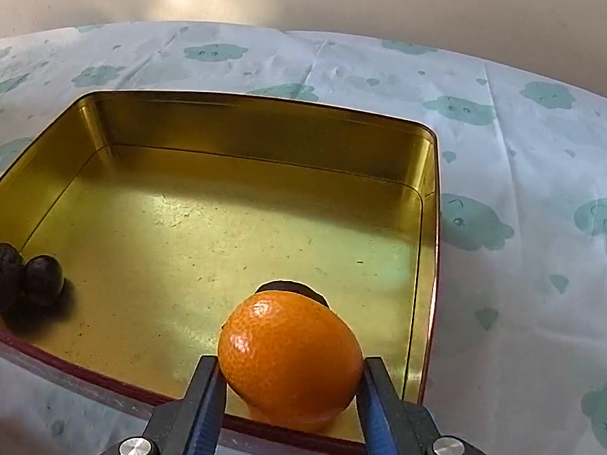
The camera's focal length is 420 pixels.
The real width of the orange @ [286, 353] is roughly 4.0 centimeters.
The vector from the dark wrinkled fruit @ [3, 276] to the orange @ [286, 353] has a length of 17.1 centimeters.
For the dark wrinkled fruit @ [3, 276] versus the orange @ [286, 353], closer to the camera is the orange.
